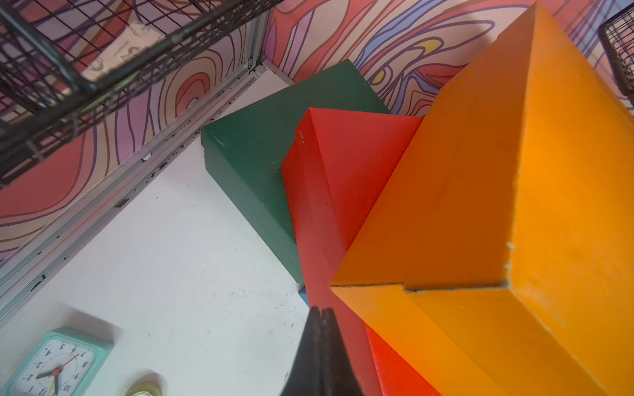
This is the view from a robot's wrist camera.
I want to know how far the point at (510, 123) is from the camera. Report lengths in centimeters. 11.3cm
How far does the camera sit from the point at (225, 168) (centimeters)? 30.5cm
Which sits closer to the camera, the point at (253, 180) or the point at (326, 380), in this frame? The point at (326, 380)
